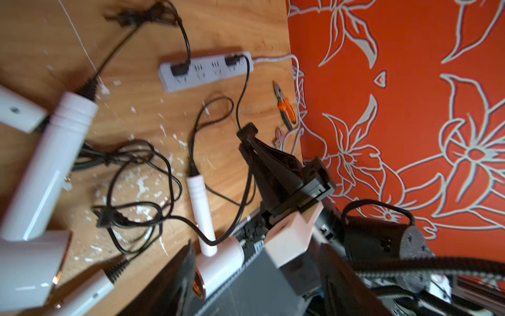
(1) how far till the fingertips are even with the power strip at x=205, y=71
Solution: 33 centimeters
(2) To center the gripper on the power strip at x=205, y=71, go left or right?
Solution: left
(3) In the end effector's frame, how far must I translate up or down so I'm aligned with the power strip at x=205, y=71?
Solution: up 6 centimeters
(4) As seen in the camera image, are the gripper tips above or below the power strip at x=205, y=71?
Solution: below
